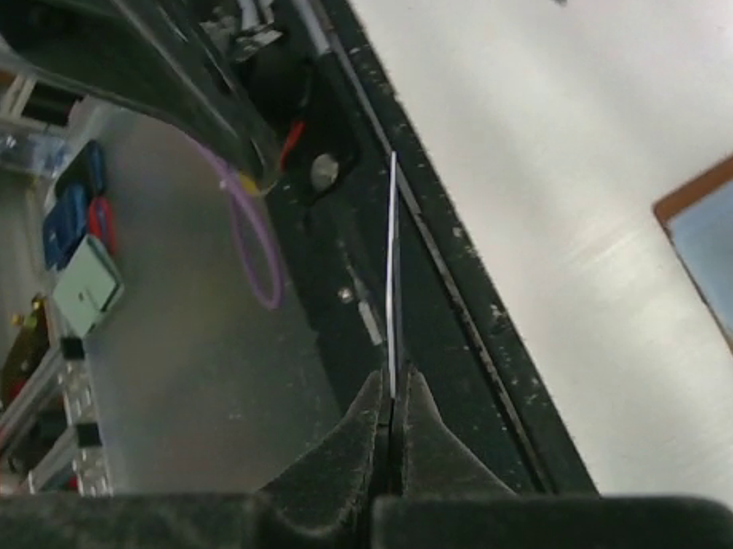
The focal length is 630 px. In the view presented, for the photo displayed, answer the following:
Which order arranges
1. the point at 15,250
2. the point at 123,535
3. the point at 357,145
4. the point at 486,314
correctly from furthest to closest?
1. the point at 15,250
2. the point at 357,145
3. the point at 486,314
4. the point at 123,535

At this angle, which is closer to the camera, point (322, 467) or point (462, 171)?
point (322, 467)

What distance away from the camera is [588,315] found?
33.6 centimetres

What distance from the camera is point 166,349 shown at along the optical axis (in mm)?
660

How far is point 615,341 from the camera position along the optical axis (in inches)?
12.75

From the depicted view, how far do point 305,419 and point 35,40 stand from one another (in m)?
0.380

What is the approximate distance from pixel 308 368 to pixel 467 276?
0.164 metres

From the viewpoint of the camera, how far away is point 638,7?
33.5 cm

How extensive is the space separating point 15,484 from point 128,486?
11.84 inches

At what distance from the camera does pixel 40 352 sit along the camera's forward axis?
79.39 inches

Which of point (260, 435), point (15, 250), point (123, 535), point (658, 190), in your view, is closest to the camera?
point (123, 535)

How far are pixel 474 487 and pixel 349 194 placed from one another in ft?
1.369

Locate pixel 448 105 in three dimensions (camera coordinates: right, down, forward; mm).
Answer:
(56, -114, 425)

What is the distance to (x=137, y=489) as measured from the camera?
26.60 inches

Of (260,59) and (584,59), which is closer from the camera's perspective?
(584,59)

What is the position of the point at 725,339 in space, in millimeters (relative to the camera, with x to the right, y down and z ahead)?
(172, 31, 283)

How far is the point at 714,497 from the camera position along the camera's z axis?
11.00 inches

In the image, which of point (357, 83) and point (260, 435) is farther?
point (260, 435)

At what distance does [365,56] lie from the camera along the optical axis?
1.612ft

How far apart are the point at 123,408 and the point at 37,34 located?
0.629 meters

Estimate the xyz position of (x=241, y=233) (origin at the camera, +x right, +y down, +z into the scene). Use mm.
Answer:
(-112, -37, 582)

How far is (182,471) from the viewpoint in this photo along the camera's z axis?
61.7 centimetres

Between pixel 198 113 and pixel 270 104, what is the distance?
1.337 ft
